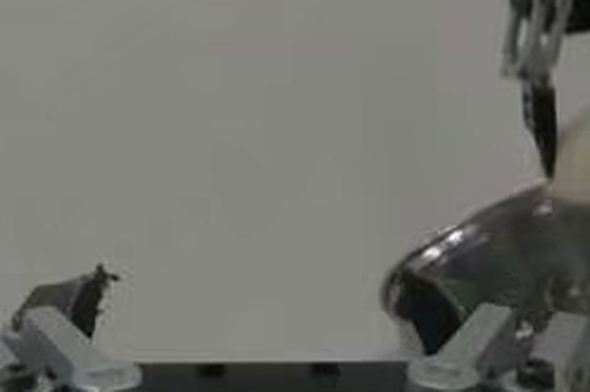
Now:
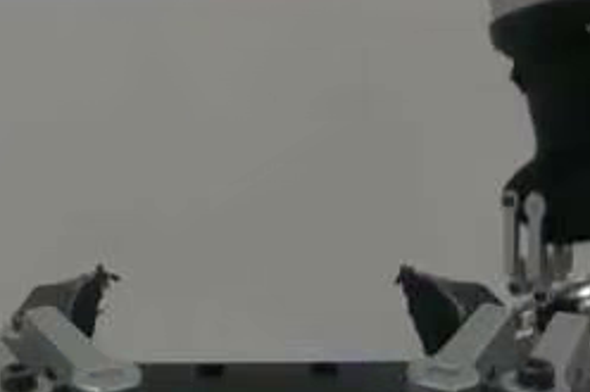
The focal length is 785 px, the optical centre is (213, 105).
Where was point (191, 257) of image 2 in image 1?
[165, 174]
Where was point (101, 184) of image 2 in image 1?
[76, 103]
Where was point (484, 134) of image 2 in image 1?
[449, 54]
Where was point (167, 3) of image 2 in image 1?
out of view
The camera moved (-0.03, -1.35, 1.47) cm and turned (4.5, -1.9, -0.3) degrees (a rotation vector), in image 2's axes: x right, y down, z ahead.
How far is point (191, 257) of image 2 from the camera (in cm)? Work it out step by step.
Same point in image 1: (165, 174)
Lens distortion: small
Corrected for the turn = (165, 174) rotated by (-4.5, 1.9, 0.3) degrees = (190, 236)
Shift in y = 236 − 257 = -21 px
Pixels from centre = 236 − 105 = 131 px
Depth = (focal length × move down − pixels from centre × move ahead) / shift = (785 × (-1.35) − 131 × 1.47) / (-21) = (-1059.75 − 192.57) / (-21) = -1252.32 / (-21) = 59.6 cm
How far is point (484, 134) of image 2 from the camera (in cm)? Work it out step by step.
Same point in image 1: (449, 54)
Lens distortion: small
Corrected for the turn = (449, 54) rotated by (-4.5, 1.9, 0.3) degrees = (477, 117)
Shift in y = 117 − 134 = -17 px
Pixels from centre = 117 − 105 = 12 px
Depth = (focal length × move down − pixels from centre × move ahead) / shift = (785 × (-1.35) − 12 × 1.47) / (-17) = (-1059.75 − 17.64) / (-17) = -1077.39 / (-17) = 63.4 cm
